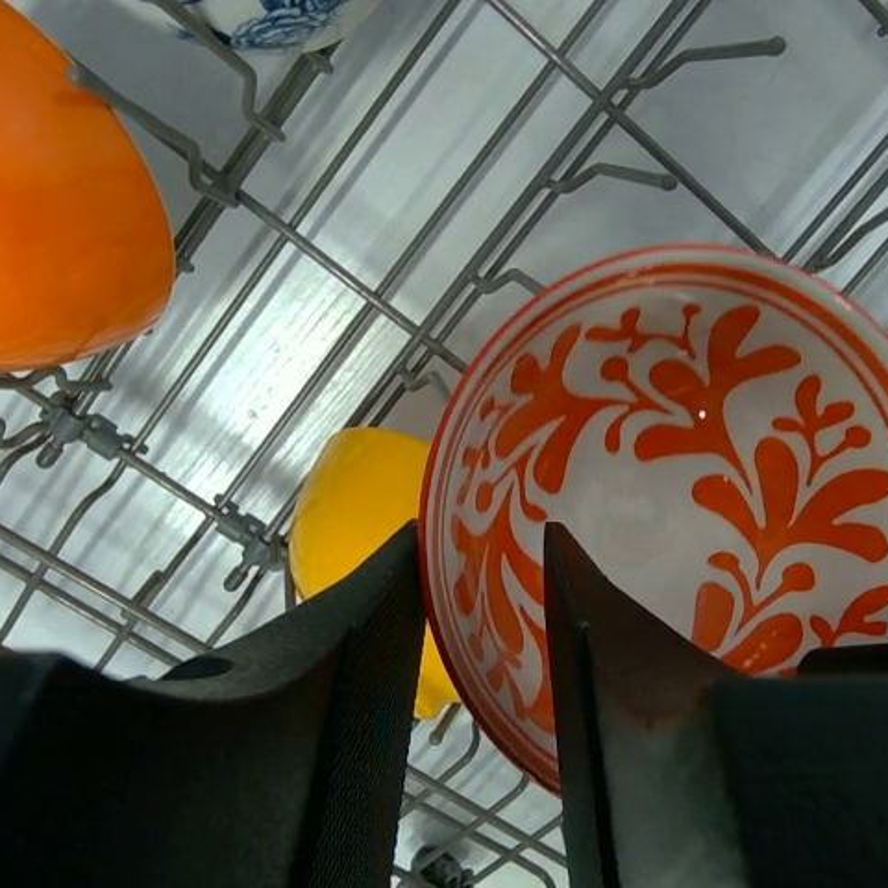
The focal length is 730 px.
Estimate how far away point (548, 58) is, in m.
0.27
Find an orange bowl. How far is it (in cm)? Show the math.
Position in the image: (49, 248)
Endpoints: (49, 41), (49, 363)
Apparent size = 363 - 41 = 322 px
Actual size ≈ 8.6 cm
Distance from the camera = focal length * actual size / apparent size = 730 * 8.6 / 322 = 19.5 cm
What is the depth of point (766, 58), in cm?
29.0
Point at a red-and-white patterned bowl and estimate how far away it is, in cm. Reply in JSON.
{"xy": [690, 406], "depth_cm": 17.1}
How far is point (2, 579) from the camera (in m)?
0.32
